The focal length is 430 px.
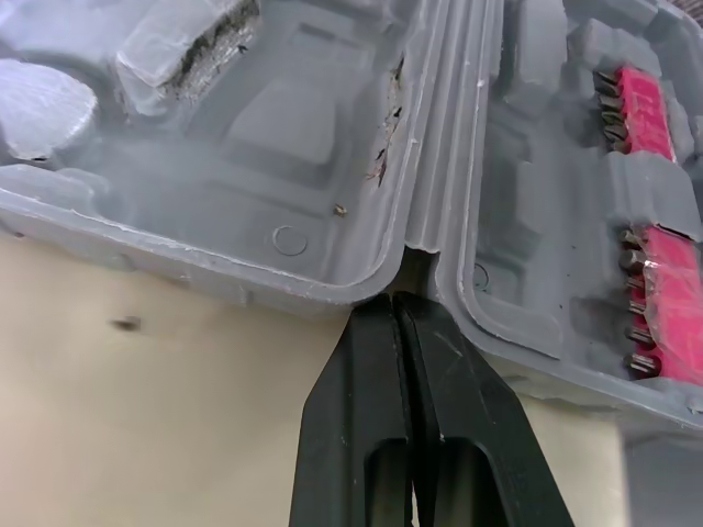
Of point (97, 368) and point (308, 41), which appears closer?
point (97, 368)

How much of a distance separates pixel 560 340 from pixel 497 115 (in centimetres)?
8.2

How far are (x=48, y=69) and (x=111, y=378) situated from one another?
0.235 feet

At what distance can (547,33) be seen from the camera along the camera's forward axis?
5.84 inches

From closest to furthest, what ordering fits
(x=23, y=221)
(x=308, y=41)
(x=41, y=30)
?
(x=23, y=221) < (x=41, y=30) < (x=308, y=41)

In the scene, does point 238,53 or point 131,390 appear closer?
point 131,390

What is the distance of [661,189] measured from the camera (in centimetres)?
12.7

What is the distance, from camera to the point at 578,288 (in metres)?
0.12

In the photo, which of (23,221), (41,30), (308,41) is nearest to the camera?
(23,221)

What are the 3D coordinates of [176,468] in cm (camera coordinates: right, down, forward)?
(-3.5, 4.0, 8.4)

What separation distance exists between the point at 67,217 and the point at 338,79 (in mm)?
88

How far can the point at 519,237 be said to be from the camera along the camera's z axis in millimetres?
124

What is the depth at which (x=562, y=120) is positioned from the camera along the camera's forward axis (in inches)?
5.97

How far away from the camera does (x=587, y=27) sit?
16.9 cm

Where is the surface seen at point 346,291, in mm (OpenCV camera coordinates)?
(-2, 5, 82)

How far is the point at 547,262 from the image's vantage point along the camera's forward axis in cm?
12.2

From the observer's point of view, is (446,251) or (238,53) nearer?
(446,251)

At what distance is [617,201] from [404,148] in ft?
0.23

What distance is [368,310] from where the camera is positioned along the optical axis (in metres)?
0.08

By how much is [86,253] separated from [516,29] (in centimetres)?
14.7

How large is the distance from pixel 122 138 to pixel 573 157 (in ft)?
0.45

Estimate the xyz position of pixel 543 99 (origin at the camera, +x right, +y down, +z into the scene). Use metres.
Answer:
(0.062, -0.055, 0.142)

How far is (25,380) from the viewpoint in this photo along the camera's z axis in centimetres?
8.3
